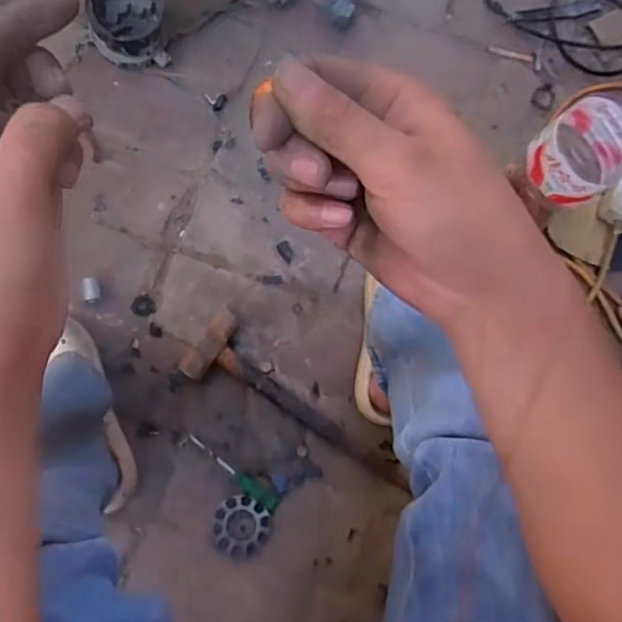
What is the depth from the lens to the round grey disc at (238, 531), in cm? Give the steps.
Edge pixels: (241, 494), (242, 559)
True span across the line of sight ≈ 8.6 cm
Span in the image = √((242 - 241)² + (559 - 494)²) = 65 px
Focal length ≈ 590 px
Distance from the camera = focal length × true span / span in the image = 590 × 8.6 / 65 = 78.1 cm
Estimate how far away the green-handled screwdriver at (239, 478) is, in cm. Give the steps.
Edge pixels: (188, 438), (279, 503)
True span across the line of sight ≈ 14.9 cm
Span in the image = √((279 - 188)² + (503 - 438)²) = 112 px
Distance from the camera = focal length × true span / span in the image = 590 × 14.9 / 112 = 78.5 cm
